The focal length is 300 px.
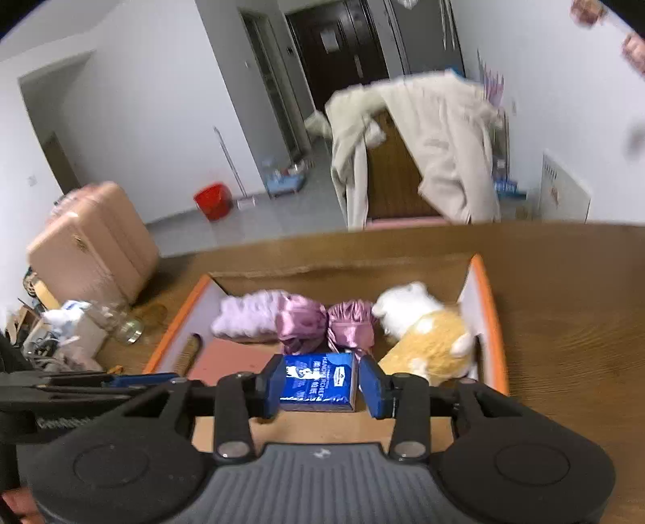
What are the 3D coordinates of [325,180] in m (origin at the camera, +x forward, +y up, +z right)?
(2.745, 1.058, 0.007)

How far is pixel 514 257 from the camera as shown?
35.0 cm

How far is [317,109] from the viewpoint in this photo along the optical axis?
13.069 feet

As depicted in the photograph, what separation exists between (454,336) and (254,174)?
2736 mm

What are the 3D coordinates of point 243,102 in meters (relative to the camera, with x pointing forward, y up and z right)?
(2.311, 1.743, -0.746)

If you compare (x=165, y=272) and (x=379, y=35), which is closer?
(x=165, y=272)

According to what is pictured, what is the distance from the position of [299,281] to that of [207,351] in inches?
5.42

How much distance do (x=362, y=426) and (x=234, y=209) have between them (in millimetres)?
2884

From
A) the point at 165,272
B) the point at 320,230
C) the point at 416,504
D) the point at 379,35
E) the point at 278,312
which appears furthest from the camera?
the point at 379,35

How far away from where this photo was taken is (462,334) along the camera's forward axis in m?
0.23

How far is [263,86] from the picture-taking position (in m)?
2.64

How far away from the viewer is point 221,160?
2.54 meters

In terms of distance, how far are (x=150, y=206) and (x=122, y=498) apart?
148.10 inches

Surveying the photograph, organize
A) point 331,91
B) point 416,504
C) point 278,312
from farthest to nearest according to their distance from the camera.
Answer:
point 331,91 → point 278,312 → point 416,504

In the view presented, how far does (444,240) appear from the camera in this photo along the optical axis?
416 millimetres

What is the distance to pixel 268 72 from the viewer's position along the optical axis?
2.83 meters

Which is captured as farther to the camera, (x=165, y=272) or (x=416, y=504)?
(x=165, y=272)

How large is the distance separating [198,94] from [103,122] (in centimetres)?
138.8

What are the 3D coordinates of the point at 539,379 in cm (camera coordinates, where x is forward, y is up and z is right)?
(22.6, -8.6, 20.8)

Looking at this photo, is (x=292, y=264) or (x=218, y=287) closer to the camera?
(x=218, y=287)

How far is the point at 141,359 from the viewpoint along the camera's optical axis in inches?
15.92

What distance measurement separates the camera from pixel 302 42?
126.91 inches

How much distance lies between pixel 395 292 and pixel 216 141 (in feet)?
8.95
